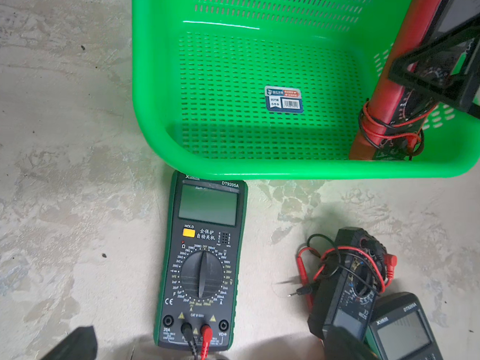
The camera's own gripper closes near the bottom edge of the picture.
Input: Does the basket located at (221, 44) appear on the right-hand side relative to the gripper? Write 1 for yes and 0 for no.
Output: 1
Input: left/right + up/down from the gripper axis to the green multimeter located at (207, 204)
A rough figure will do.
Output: 0.01 m left, 0.03 m down
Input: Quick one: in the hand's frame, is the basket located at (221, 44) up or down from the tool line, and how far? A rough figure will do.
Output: 0.12 m up
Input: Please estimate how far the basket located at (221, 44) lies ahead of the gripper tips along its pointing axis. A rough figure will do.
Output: approx. 0.32 m
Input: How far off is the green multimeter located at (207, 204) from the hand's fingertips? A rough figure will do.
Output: approx. 0.17 m
